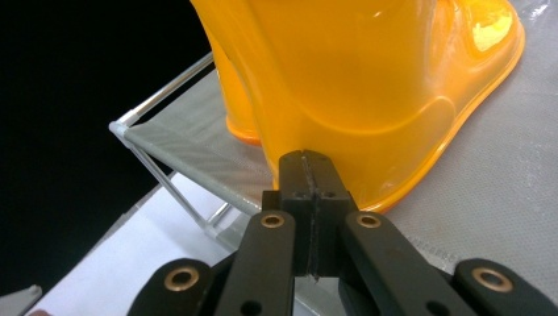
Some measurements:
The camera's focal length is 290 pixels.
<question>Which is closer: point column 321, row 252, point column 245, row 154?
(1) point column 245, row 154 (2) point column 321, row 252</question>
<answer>2</answer>
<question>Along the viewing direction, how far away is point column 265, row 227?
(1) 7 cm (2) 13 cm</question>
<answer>1</answer>
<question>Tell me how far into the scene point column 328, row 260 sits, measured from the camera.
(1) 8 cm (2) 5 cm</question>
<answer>1</answer>
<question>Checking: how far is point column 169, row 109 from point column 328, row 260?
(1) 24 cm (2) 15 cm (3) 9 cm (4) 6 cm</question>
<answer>1</answer>
